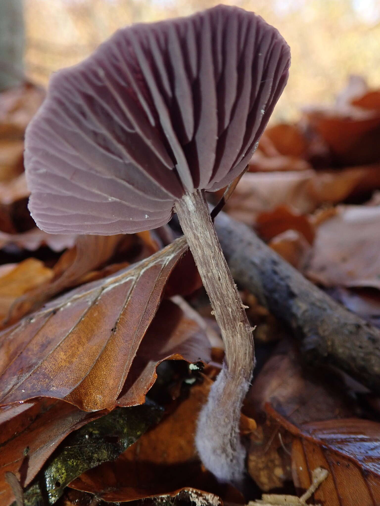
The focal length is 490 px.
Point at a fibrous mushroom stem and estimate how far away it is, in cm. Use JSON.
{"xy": [234, 337], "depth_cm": 8.1}
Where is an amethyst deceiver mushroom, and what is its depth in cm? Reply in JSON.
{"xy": [166, 161], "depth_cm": 6.8}
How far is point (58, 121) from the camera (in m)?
0.06
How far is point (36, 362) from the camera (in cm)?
8.6
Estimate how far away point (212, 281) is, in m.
0.08
